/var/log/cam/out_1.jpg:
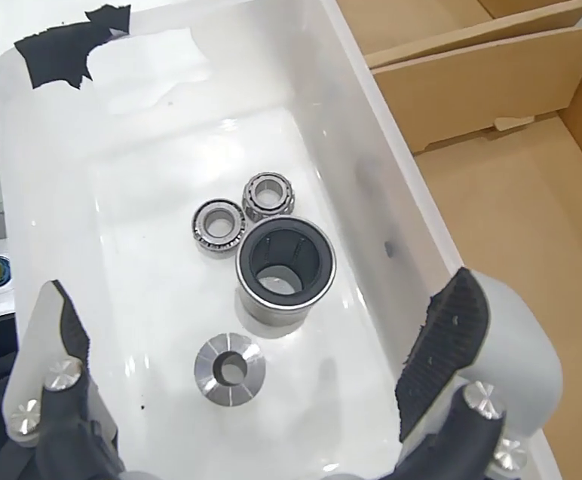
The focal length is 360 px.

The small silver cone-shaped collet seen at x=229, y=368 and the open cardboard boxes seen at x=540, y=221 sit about 0.247 meters from each other.
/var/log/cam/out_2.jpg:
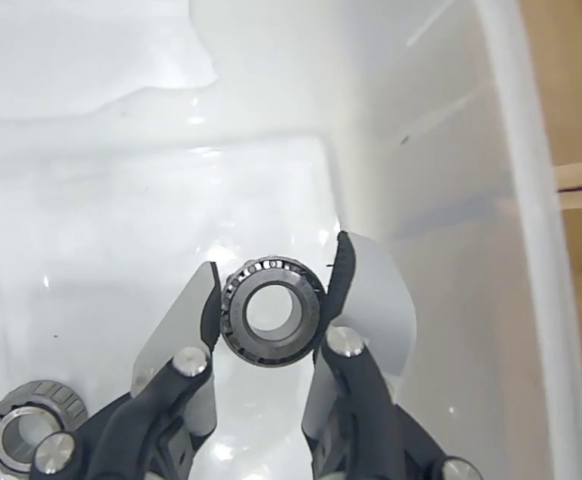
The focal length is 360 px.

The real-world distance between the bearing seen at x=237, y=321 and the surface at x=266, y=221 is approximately 0.071 meters.
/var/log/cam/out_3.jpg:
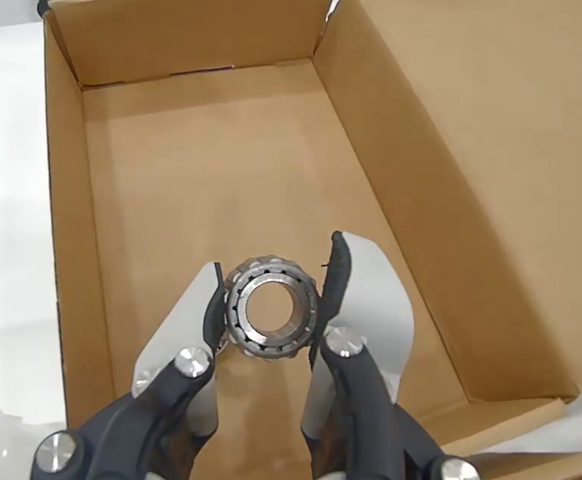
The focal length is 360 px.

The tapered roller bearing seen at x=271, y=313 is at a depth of 0.216 meters.
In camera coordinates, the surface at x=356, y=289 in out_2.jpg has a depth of 0.101 meters.
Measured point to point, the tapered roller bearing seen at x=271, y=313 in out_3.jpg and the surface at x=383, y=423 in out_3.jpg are 0.151 meters apart.
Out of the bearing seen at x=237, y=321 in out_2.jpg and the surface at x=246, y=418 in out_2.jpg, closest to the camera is the bearing seen at x=237, y=321 in out_2.jpg.
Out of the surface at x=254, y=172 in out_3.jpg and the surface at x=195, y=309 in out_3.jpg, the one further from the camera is the surface at x=254, y=172 in out_3.jpg.
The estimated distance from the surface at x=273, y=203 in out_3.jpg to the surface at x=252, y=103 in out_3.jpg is 0.094 meters.
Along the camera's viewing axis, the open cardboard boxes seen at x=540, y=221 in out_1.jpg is 0.274 meters out.
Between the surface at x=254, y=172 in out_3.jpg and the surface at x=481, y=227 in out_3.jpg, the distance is 0.150 meters.
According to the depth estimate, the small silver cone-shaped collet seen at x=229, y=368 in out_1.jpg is 0.186 meters from the camera.
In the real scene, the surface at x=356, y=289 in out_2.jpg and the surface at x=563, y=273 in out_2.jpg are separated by 0.054 meters, point to point.
